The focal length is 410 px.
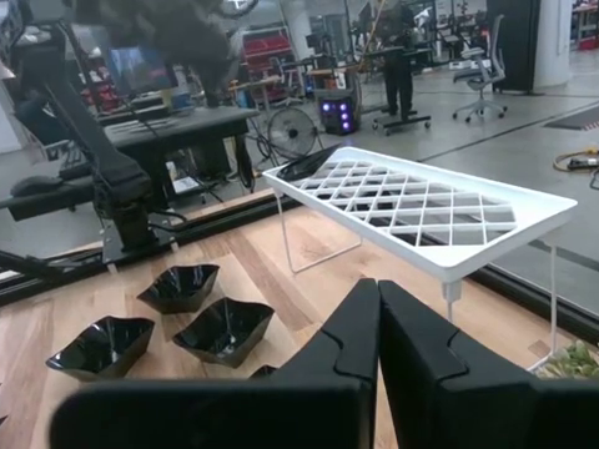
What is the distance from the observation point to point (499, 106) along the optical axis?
160.86 inches

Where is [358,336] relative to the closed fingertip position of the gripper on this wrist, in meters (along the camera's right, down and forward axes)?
(-0.011, 0.001, -0.037)

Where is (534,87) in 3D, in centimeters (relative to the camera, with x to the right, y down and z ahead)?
(253.0, -147.3, 411.0)

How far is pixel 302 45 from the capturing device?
12.208 ft

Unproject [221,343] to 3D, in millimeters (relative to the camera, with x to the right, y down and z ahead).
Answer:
(-86, 134, 465)

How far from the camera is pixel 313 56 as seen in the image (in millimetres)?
3772

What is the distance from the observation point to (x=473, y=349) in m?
0.063

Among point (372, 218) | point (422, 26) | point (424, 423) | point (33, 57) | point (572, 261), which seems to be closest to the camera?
point (424, 423)

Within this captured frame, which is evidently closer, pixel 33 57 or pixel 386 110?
pixel 33 57

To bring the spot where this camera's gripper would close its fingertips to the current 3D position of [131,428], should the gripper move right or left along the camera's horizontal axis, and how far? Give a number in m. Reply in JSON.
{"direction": "left", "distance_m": 0.036}

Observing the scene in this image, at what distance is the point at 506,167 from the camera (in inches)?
106.17

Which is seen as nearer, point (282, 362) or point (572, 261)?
point (282, 362)

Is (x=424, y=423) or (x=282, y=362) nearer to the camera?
(x=424, y=423)

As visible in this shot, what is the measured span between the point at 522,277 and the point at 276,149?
3.144 m

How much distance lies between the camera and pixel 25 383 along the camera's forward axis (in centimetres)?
47.2

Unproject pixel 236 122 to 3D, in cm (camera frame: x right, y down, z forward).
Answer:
(-19.7, -32.3, 131.3)

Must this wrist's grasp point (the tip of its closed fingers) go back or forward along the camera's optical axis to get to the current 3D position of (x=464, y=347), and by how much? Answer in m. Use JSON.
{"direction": "back", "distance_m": 0.043}

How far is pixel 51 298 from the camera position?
2.117 feet

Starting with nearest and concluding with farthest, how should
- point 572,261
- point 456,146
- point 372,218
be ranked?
point 372,218 → point 572,261 → point 456,146

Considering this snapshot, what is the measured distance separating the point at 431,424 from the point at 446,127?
410.9 cm

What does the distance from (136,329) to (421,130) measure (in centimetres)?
377.7

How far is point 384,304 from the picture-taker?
8.5 cm

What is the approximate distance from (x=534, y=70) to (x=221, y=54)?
15.214 ft

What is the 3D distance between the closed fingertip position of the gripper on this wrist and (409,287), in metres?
0.422

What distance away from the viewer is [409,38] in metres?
3.833

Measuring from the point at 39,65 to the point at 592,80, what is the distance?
5.202 m

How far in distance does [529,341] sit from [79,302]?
600mm
